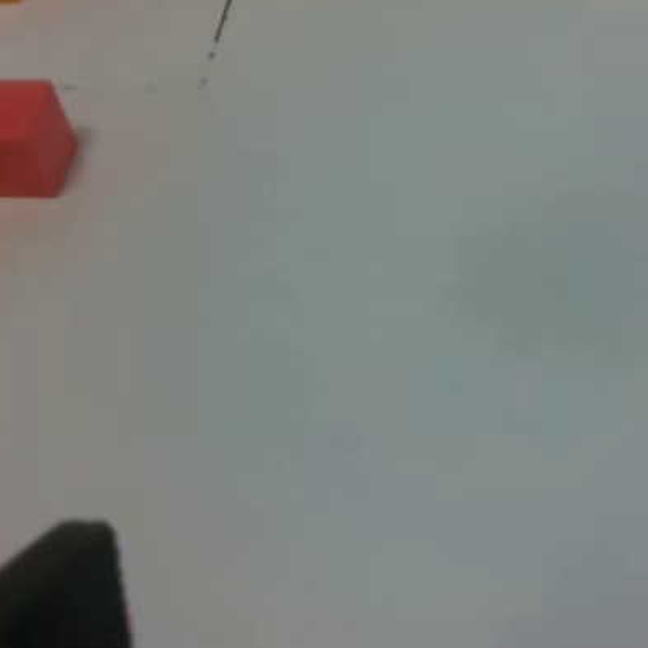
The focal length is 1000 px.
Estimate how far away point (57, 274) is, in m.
0.42
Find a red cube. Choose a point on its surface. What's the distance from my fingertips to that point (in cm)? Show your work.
Where the fingertips would meet: pixel (471, 564), depth: about 12.0 cm
Red cube: pixel (10, 140), depth: about 42.1 cm
Forward = object depth - fingertip depth = 42.1 - 12.0 = 30.1 cm
Right of the fingertips: about -18.1 cm
Down from the fingertips: about -10.1 cm
Straight-line distance = sqrt(forward^2 + right^2 + down^2) = sqrt(30.1^2 + (-18.1)^2 + (-10.1)^2) = 36.5 cm
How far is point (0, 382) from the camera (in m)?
0.39
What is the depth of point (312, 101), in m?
0.48
